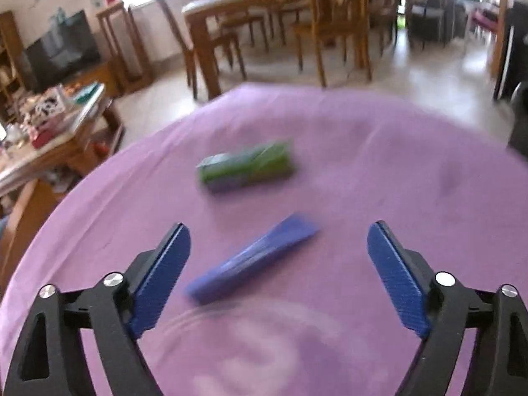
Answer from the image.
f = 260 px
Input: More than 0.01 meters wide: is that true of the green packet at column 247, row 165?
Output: Yes
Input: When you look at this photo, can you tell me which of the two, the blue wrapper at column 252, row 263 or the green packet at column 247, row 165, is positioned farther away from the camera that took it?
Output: The green packet is the farther one.
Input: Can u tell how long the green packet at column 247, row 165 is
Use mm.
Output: It's about 83 millimeters long.
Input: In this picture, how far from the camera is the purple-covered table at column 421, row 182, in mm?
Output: Close to 189 millimeters.
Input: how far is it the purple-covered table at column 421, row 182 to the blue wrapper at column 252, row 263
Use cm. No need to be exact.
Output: Best guess: 15 centimeters.
